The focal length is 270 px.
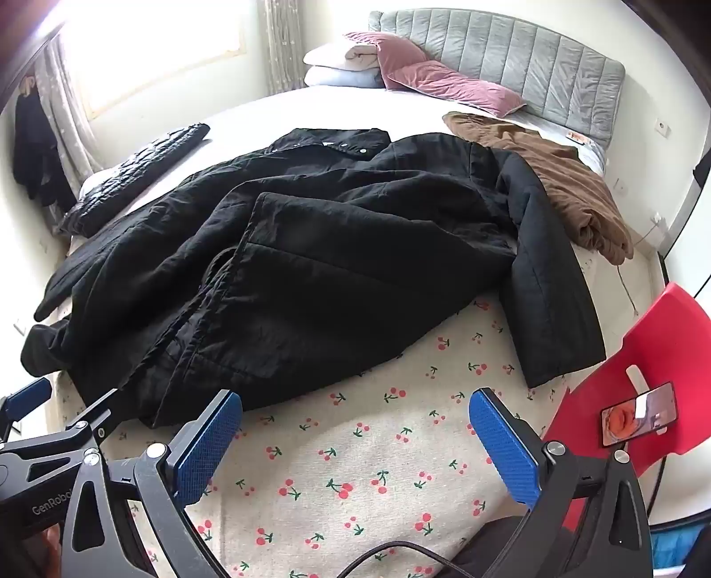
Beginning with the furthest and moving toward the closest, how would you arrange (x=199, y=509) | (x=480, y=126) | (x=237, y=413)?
(x=480, y=126) → (x=199, y=509) → (x=237, y=413)

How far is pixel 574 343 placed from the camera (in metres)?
0.200

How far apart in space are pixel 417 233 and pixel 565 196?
0.364 m

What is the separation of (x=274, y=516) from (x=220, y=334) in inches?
5.66

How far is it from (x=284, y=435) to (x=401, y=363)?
117mm

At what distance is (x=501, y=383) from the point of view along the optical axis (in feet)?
0.702

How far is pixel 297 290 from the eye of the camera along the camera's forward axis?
0.201 metres

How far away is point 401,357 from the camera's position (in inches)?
9.43

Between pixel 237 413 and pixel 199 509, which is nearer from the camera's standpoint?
pixel 237 413

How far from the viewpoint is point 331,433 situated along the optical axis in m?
0.197

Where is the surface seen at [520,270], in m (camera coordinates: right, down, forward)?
(0.167, -0.042, 0.241)

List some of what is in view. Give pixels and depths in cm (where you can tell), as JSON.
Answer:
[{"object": "red chair", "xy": [645, 355]}, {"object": "brown garment", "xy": [555, 178], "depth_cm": 39.8}]

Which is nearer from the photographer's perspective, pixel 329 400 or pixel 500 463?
pixel 500 463

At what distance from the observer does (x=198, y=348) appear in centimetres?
17.8

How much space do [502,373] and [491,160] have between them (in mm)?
365

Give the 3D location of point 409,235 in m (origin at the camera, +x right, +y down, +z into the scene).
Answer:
(0.042, -0.060, 0.209)

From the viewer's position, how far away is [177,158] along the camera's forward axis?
0.613 m

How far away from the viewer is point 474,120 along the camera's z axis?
0.608 meters
